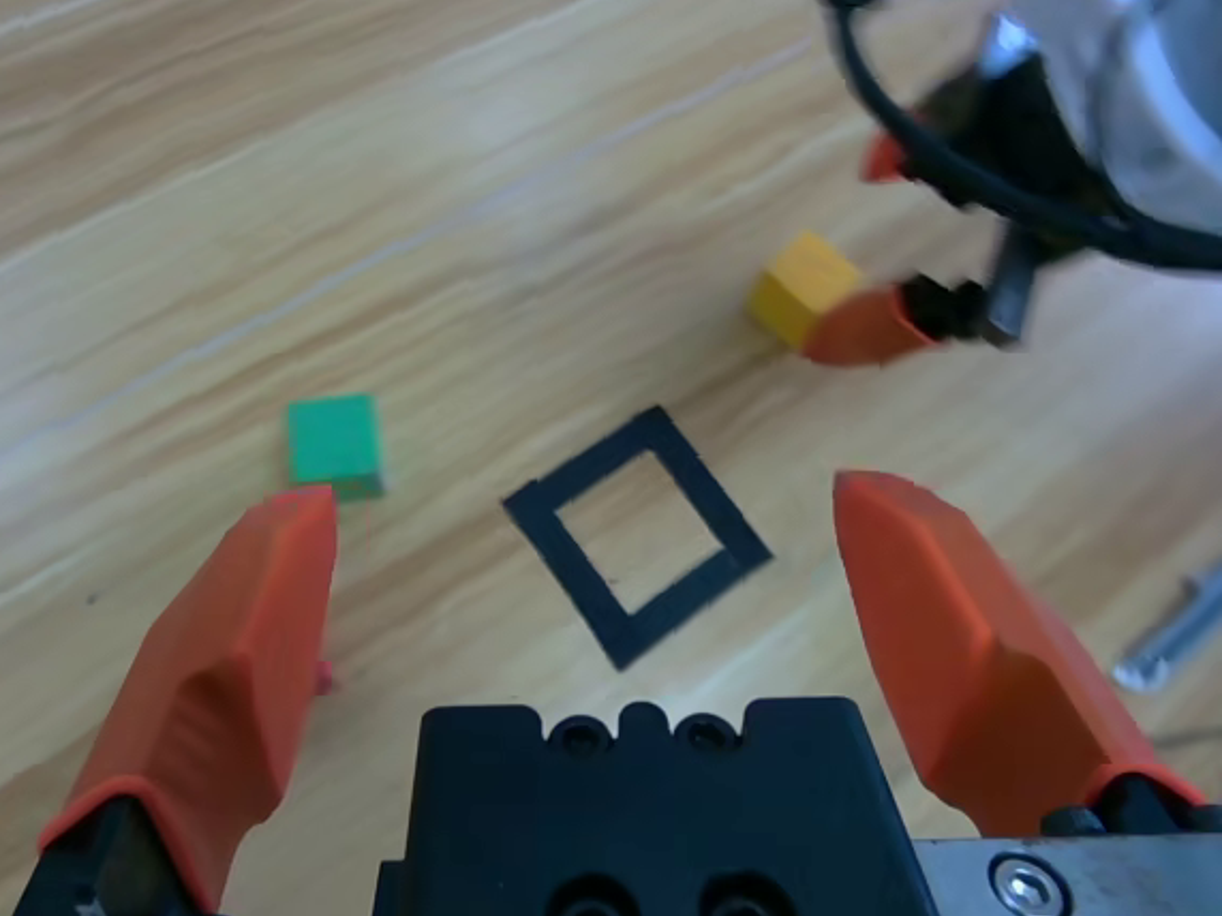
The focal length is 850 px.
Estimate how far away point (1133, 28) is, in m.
0.194
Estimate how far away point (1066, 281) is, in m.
0.508
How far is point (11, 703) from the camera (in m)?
0.374
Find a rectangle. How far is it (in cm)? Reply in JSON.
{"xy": [636, 533], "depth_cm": 42.9}
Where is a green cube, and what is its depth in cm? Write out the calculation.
Location: (334, 441)
Edges: (330, 397), (336, 493)
Size in the image = √((336 - 330)² + (493 - 397)²) = 96 px
Actual size ≈ 4.5 cm
Depth = focal length · actual size / size in the image = 850 · 4.5 / 96 = 39.8 cm
